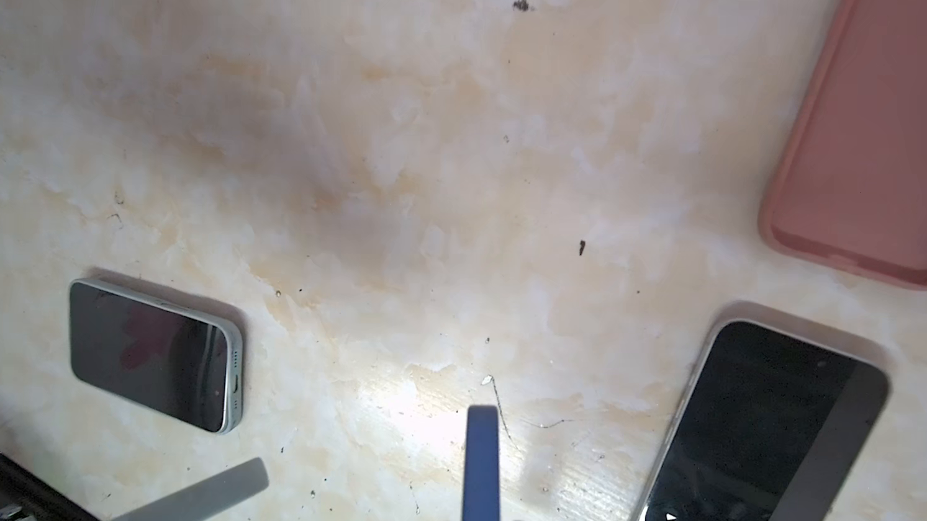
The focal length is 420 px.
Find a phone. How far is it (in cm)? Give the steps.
Position in the image: (158, 352)
Opposite edges: (139, 403), (170, 303)
Size in pixels = √((170 - 139)² + (403 - 303)²) = 105 px
Real size ≈ 7.5 cm
Depth = focal length × real size / size in pixels = 420 × 7.5 / 105 = 30.0 cm
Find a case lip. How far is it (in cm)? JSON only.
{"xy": [233, 386], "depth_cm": 27.5}
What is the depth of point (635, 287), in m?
0.207
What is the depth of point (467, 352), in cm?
23.5
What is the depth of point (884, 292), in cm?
18.0
